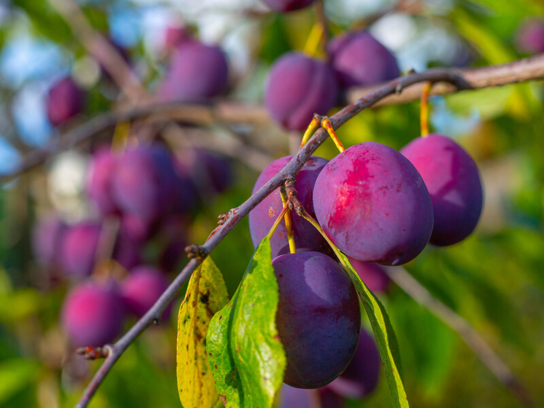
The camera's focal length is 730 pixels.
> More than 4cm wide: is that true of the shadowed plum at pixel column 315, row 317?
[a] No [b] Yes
a
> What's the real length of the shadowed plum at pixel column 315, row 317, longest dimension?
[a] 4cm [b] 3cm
a
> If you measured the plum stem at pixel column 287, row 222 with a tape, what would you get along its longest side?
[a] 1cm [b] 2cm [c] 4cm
b
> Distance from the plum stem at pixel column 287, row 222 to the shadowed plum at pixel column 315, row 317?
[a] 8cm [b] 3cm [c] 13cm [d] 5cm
b
